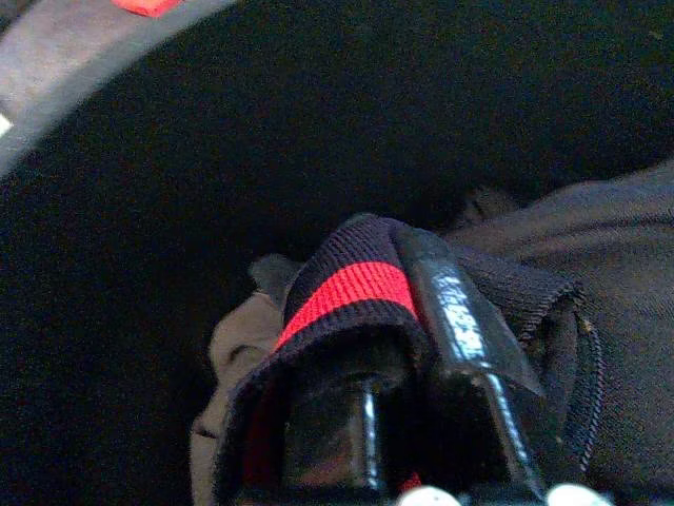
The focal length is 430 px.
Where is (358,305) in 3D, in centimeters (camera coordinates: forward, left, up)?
(6.1, -0.3, -0.8)

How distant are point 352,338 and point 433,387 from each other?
1.3 cm

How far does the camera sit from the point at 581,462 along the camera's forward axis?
7.0cm

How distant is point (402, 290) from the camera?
0.214ft

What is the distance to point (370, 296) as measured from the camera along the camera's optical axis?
6.3cm

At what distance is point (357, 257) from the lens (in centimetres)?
7.1

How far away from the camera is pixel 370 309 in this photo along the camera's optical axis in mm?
61

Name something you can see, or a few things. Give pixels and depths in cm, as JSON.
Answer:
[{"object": "dark red-striped garment", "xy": [358, 286], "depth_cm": 6.5}]

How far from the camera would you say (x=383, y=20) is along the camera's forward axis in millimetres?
159

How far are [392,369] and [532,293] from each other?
0.039m

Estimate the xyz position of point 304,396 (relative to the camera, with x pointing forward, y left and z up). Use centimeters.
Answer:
(5.8, 0.4, -2.0)

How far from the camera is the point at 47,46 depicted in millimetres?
623

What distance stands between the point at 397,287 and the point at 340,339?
0.013m

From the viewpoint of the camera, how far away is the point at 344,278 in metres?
0.067

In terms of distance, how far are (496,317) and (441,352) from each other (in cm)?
1.2
